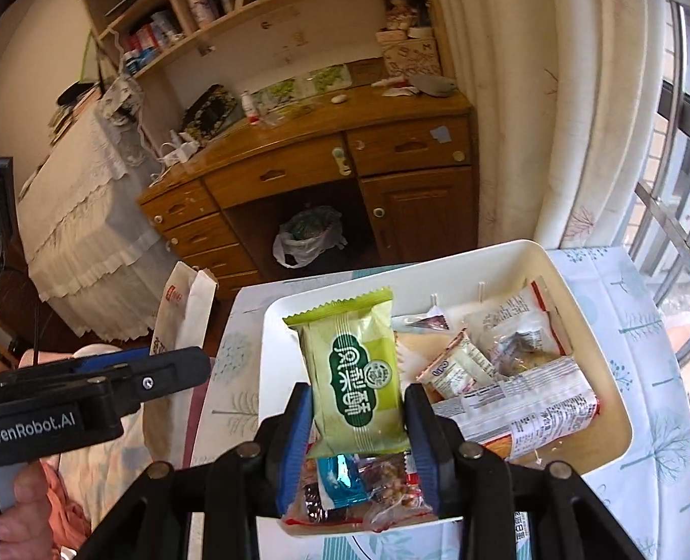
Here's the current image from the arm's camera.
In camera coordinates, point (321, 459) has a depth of 0.220m.
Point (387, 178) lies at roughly 0.870m from the camera.
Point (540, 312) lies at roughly 0.274m from the camera.
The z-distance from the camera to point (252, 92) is 1.154m.
